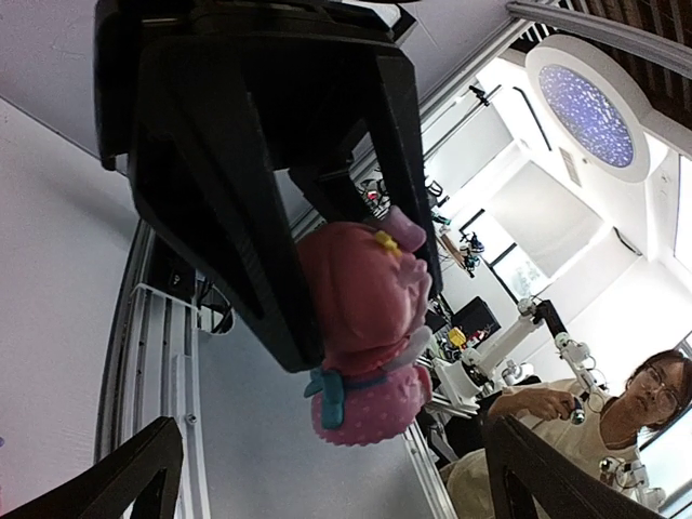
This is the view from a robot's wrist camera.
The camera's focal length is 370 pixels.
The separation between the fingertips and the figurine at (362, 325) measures 1.6 in.
